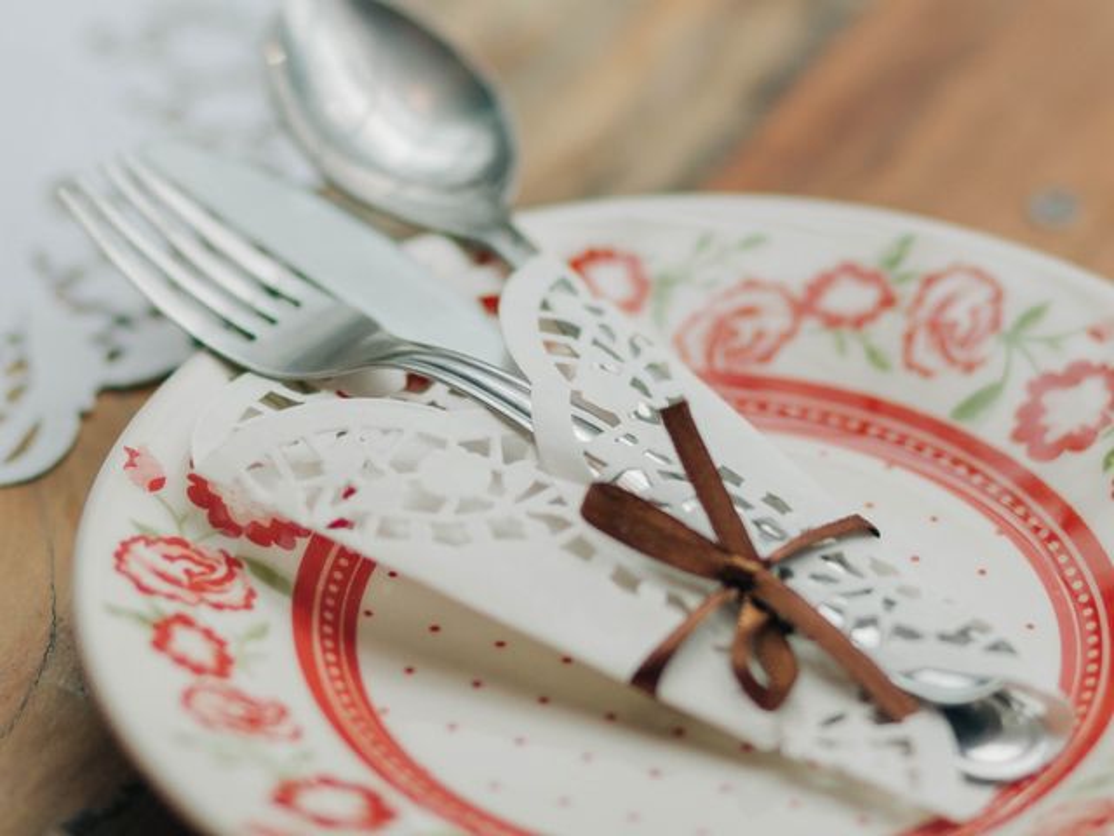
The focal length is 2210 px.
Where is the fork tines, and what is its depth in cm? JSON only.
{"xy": [185, 255], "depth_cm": 42.2}
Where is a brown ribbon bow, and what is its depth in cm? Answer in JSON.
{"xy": [735, 579], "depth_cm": 34.9}
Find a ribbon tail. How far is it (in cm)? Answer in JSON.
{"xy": [834, 645], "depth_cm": 34.1}
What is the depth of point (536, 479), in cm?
36.3
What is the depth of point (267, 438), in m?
0.369
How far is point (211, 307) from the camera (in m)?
0.411
